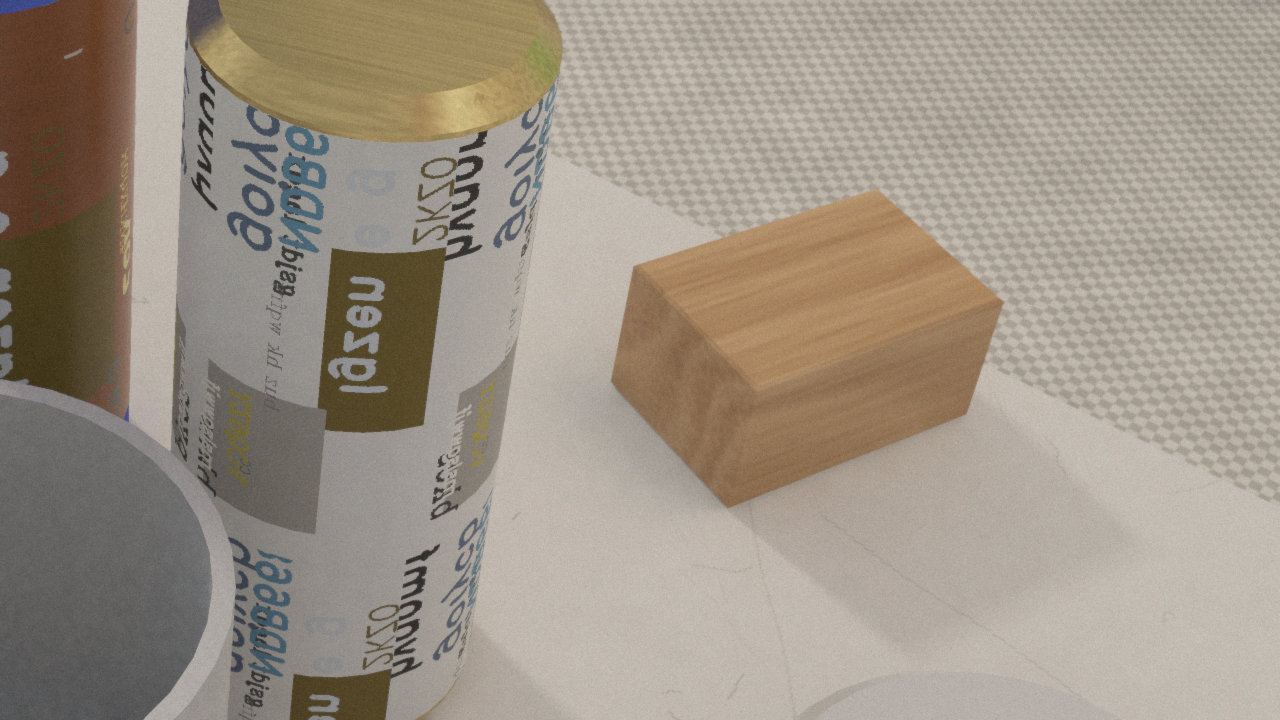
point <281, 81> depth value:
31 centimeters.
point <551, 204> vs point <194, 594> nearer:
Point <194, 594>.
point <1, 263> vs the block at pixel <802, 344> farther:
The block at pixel <802, 344>.
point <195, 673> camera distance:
30 centimeters.
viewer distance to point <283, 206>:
32 centimeters.
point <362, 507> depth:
36 centimeters.
